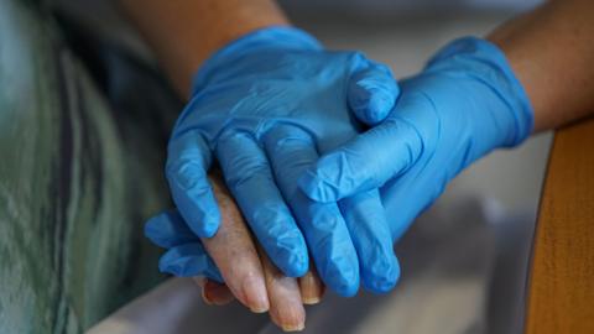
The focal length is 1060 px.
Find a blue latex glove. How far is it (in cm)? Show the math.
Location: (277, 146)
Edge pixels: (235, 42), (349, 295)
Size in the image = √((349 - 235)² + (295 - 42)²) = 277 px
Actual size ≈ 18.0 cm
Distance = focal length · actual size / size in the image = 1060 · 18.0 / 277 = 68.9 cm
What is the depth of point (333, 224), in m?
0.631
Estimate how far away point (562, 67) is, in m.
0.766
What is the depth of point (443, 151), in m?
0.703
